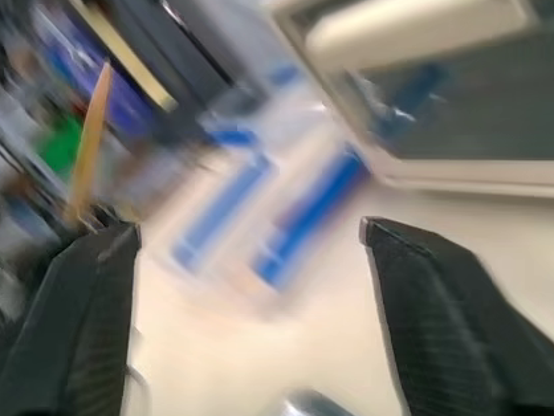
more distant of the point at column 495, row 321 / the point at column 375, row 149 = the point at column 375, row 149
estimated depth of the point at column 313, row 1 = 352 millimetres
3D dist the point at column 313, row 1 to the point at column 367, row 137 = 113 millimetres
